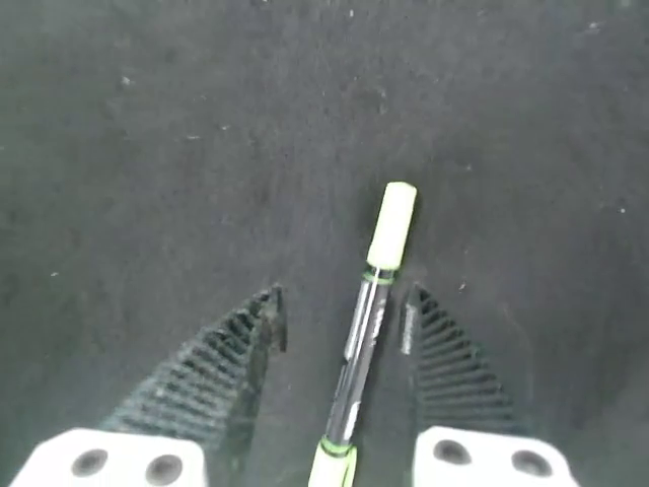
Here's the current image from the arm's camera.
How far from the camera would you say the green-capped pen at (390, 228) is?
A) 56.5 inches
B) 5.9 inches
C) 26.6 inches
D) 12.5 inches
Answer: B
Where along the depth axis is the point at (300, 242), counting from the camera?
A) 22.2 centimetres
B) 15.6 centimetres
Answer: B
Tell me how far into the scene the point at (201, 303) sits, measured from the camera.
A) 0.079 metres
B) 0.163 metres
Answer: B
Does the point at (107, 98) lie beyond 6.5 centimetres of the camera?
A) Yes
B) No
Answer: A
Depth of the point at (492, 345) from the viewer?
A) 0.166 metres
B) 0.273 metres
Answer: A
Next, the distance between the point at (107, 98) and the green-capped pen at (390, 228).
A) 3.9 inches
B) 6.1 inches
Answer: A
